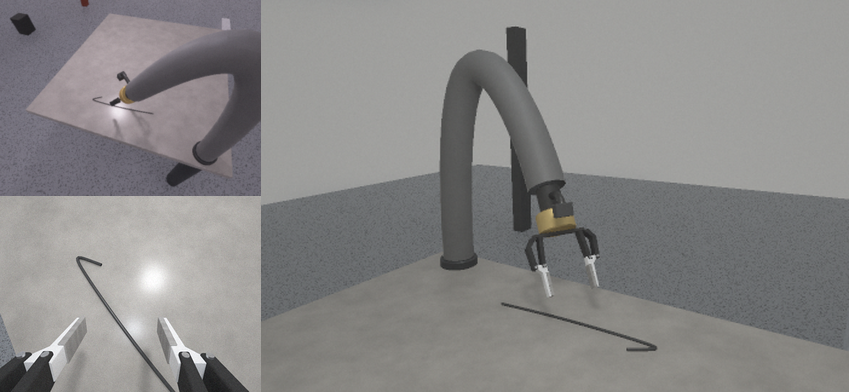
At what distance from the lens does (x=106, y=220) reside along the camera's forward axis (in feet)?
0.814

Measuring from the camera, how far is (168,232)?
0.235m

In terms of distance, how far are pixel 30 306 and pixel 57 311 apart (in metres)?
0.047

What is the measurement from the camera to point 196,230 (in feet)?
0.766

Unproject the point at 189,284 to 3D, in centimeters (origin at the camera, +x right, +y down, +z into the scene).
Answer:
(9.8, -1.6, 20.4)

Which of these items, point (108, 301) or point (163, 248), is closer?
point (108, 301)

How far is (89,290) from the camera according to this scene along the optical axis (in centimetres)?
20.8

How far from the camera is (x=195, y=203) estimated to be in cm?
25.2

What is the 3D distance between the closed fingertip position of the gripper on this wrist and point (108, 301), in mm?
80

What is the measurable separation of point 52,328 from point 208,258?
0.287m

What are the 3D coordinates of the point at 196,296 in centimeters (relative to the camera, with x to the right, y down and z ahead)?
(10.7, 0.4, 19.8)

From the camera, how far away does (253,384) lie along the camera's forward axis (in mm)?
162

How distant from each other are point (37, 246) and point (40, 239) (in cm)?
1.5

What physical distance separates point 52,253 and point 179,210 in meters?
0.265

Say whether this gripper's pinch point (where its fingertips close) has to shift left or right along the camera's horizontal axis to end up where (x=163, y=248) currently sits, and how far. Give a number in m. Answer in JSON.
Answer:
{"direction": "right", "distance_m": 0.071}

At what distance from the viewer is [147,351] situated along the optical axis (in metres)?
0.178

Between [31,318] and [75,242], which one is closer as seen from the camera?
[31,318]

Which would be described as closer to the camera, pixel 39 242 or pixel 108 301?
pixel 108 301

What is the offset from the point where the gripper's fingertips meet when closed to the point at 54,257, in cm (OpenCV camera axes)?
(-13.3, -10.1, 10.0)

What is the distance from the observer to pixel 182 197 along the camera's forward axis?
258 mm

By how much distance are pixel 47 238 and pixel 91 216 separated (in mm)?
99

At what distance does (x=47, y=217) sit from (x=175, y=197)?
10.81 inches

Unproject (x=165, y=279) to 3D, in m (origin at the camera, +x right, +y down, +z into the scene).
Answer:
(0.060, -0.025, 0.208)

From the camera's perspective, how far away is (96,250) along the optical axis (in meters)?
0.230
